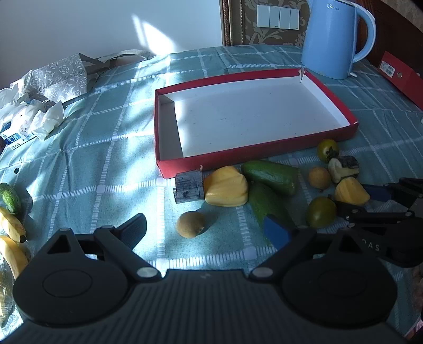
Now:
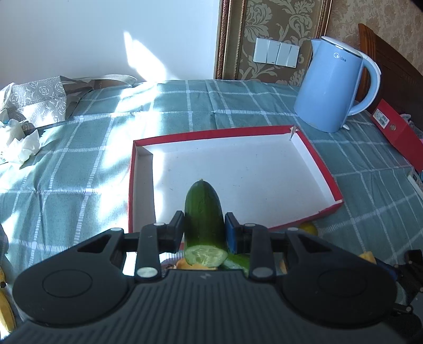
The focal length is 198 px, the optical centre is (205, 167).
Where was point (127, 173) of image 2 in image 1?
[151, 118]
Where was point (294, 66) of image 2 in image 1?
[297, 28]
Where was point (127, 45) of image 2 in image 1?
[137, 27]
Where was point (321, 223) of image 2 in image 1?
[341, 146]
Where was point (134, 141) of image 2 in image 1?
[156, 91]
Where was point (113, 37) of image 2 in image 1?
[122, 22]
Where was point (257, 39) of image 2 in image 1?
[257, 6]
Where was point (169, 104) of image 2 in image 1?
[184, 66]
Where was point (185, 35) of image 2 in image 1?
[190, 10]
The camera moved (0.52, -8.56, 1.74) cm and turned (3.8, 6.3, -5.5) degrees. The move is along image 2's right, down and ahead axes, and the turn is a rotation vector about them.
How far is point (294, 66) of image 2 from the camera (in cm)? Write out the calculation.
Match in image 1: (297, 28)
Lens distortion: too large to triangulate
Depth ≈ 61.2 cm
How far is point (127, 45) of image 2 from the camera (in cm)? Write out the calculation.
Match in image 1: (137, 27)
Lens distortion: too large to triangulate
Depth ≈ 56.5 cm
